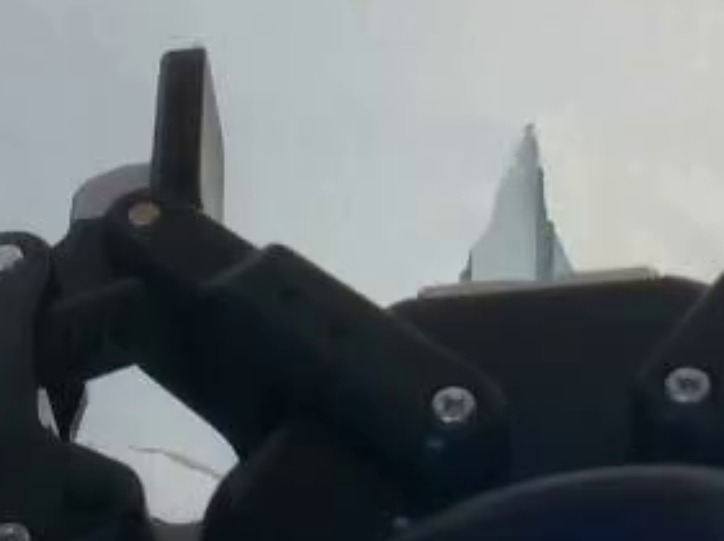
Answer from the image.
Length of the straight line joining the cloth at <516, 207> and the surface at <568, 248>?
1.5 in
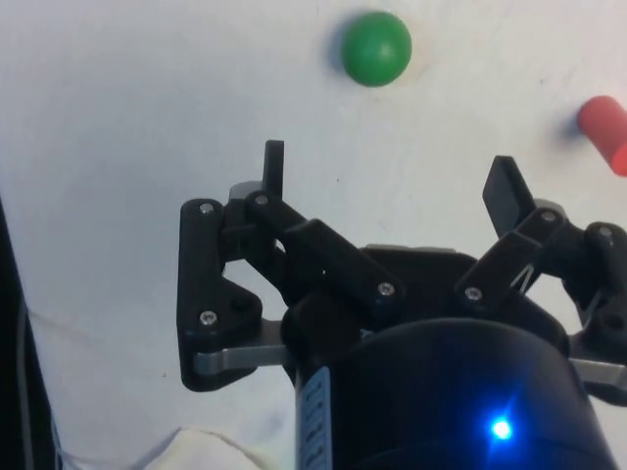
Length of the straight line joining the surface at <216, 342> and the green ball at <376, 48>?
10.2 in
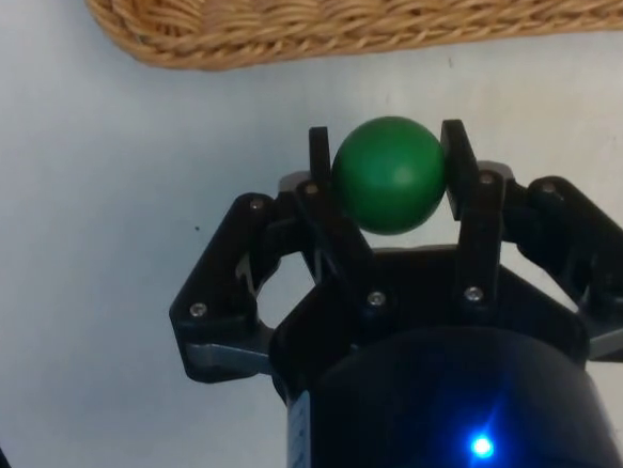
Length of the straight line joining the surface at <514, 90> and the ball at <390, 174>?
6.7 in
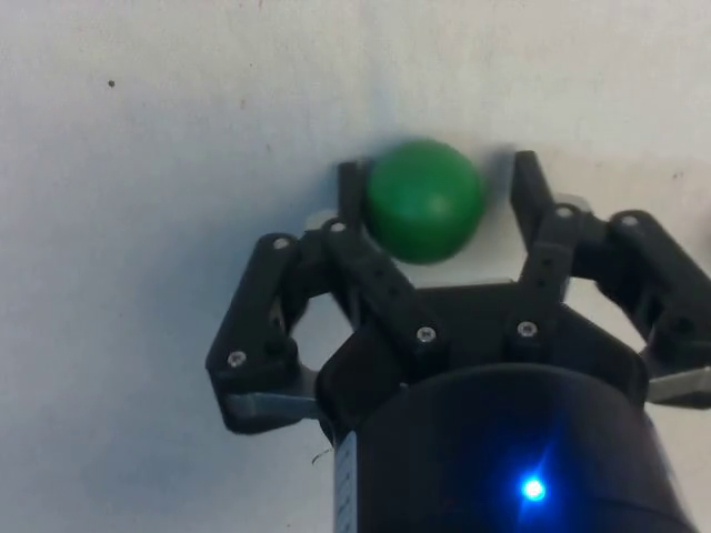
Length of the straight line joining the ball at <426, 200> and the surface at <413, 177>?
0.4 in
